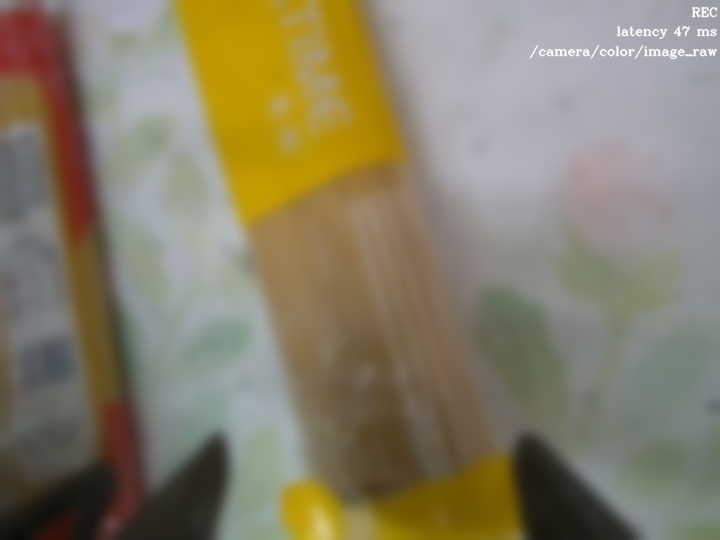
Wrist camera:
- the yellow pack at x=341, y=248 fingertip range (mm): 60
